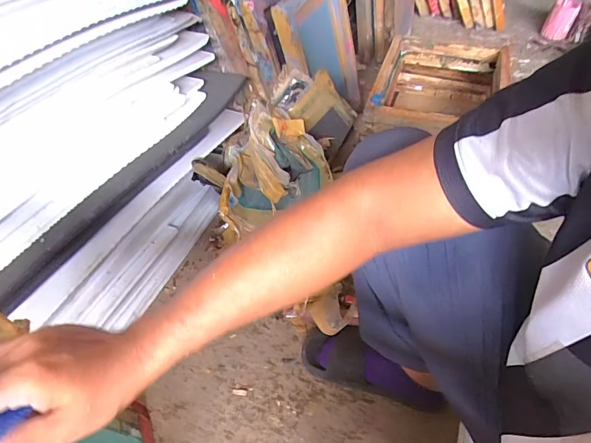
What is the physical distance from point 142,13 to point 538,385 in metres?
0.787

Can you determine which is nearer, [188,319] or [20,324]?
[188,319]

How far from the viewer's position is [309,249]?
0.344 metres

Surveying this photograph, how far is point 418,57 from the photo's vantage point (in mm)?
1178

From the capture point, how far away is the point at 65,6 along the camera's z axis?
58.0 cm

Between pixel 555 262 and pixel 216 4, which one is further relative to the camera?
pixel 216 4

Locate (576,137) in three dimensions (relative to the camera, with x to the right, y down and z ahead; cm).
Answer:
(17.8, -5.3, 24.2)

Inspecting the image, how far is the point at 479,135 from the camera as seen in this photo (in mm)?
287

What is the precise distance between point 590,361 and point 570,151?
16.0cm

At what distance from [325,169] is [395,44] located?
0.504 m

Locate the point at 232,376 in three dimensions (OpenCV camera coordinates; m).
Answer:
(-0.125, 0.308, 0.760)

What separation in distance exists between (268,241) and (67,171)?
0.652 metres

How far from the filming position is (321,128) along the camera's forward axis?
1.001 meters

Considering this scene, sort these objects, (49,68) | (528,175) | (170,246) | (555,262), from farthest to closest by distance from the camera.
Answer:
(170,246)
(49,68)
(555,262)
(528,175)

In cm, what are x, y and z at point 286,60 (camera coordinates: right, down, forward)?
(-2.2, -38.3, 91.0)

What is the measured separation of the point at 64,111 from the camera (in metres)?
0.733

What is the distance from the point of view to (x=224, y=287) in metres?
0.339

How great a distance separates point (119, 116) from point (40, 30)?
19.9 cm

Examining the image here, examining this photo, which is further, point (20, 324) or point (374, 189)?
point (20, 324)

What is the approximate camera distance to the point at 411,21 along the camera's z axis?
1563mm

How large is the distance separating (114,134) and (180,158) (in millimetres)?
139

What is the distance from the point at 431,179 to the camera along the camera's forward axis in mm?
315

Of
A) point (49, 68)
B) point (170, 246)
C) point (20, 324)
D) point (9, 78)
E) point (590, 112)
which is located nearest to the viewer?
point (590, 112)
